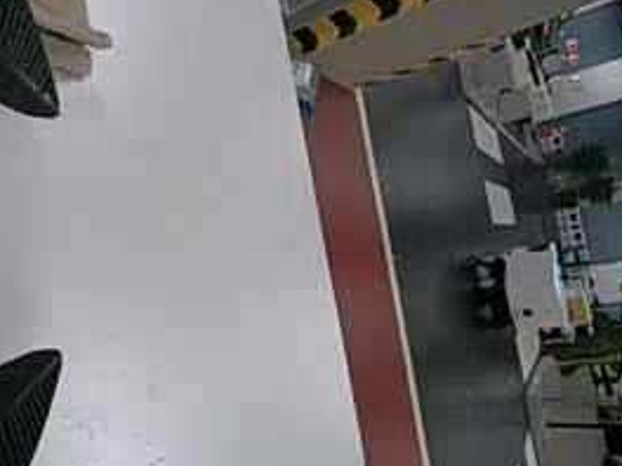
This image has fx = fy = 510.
### Please report the distance between the lens and the spot at pixel [60, 165].
1. 27.9 centimeters
2. 56.2 centimeters
3. 13.9 centimeters
1. 27.9 centimeters

### Q: distance between the spot at pixel [293, 52] and the spot at pixel [281, 391]?
1. 215.5 centimeters
2. 426.1 centimeters
1. 215.5 centimeters

### Camera-to-spot at pixel [396, 271] range?
1. 510.0 centimeters
2. 324.1 centimeters
2. 324.1 centimeters

### In three-dimensional space, how far apart are the spot at pixel [396, 271] and the spot at pixel [85, 17]?
1. 304.4 centimeters
2. 443.7 centimeters
1. 304.4 centimeters

### does the spot at pixel [12, 288] sit further than 60 centimeters away from the lens
1. No
2. Yes
1. No

### Find the depth of the spot at pixel [281, 391].
1. 26.3 centimeters
2. 43.0 centimeters
3. 114.4 centimeters
4. 70.1 centimeters
2. 43.0 centimeters

